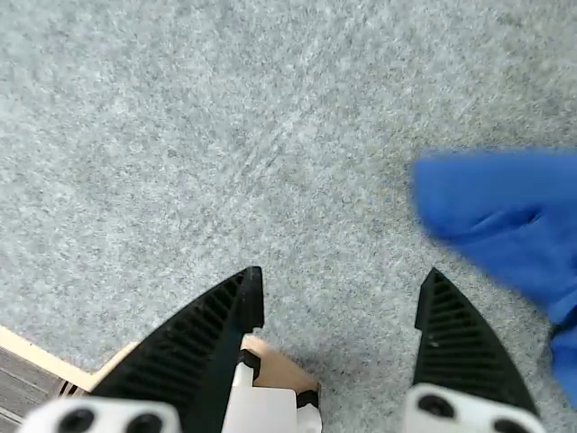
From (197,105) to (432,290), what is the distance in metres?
0.143

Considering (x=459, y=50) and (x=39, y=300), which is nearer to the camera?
(x=459, y=50)

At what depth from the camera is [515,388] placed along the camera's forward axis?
3.12 inches

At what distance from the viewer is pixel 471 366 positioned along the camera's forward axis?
8.6 cm

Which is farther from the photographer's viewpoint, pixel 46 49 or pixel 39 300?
pixel 39 300

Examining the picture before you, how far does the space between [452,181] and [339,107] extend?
7.0 cm

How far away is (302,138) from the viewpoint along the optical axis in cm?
21.0

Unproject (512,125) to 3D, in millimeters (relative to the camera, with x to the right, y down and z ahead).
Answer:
(119, -43, 208)

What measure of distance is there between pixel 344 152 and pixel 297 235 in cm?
5.4

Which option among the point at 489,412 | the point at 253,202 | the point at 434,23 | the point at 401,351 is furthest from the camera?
the point at 401,351

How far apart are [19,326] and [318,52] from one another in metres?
0.240

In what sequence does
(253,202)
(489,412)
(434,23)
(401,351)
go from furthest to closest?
(401,351) → (253,202) → (434,23) → (489,412)

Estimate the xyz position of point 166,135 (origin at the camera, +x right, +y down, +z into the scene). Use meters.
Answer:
(-0.057, -0.039, 0.210)

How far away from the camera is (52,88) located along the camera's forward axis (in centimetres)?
20.2

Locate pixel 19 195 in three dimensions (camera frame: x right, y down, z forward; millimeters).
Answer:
(-139, -9, 223)

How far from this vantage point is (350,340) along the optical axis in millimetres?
258

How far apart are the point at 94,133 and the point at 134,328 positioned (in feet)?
0.398

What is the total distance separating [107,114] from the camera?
0.206 m

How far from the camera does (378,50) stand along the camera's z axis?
0.195 m

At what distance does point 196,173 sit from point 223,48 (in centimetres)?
6.4

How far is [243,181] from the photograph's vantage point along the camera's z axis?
8.62 inches

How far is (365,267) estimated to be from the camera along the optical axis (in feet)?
0.783

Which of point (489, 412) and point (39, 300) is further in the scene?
point (39, 300)
